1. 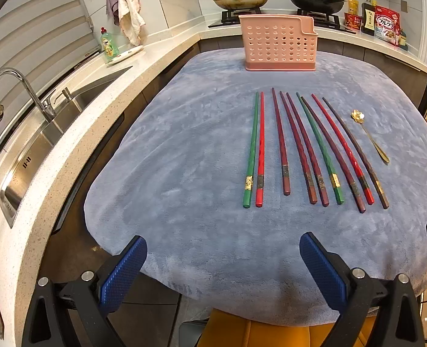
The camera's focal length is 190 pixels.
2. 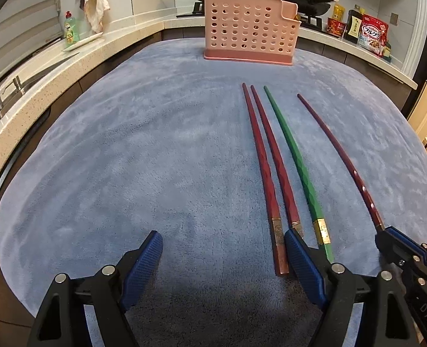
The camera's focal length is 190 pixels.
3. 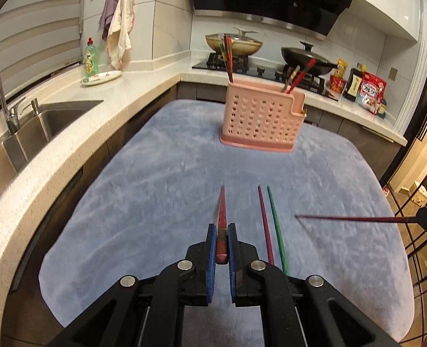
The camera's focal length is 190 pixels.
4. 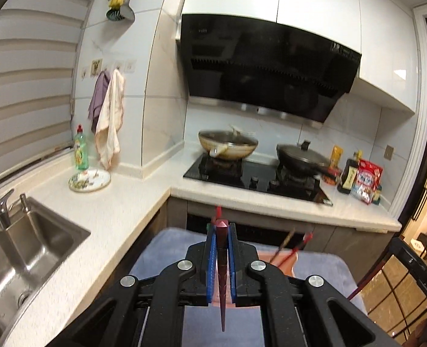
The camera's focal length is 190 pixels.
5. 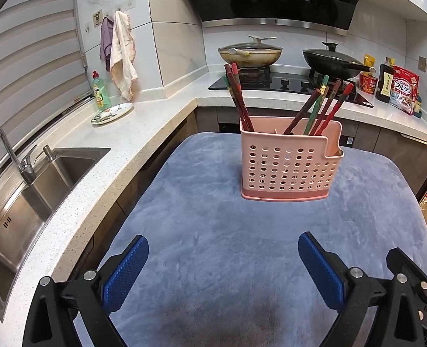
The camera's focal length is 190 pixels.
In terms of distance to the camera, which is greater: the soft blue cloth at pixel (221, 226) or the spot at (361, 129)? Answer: The spot at (361, 129).
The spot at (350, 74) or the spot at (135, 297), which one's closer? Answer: The spot at (135, 297).
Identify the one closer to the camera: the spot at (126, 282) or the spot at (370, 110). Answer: The spot at (126, 282).
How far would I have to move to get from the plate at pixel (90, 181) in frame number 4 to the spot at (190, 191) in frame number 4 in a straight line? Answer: 44.7cm.
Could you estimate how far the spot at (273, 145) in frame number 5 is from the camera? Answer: 26.8cm.
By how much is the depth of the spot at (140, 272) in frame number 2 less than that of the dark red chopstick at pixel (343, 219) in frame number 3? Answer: 21.6cm.
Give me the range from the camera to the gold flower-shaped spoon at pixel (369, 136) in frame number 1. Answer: 22.4cm.
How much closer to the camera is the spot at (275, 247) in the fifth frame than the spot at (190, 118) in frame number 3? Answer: 23.5cm.
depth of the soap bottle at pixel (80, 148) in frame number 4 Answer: 74.0cm.
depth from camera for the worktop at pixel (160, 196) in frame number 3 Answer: 29.9cm.
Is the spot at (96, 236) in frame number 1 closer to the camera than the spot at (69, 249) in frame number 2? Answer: No.
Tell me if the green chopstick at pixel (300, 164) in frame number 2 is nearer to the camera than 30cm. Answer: Yes.
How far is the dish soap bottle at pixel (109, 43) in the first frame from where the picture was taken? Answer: 71.4cm.
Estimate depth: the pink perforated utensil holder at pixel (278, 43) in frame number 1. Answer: 33.5cm.
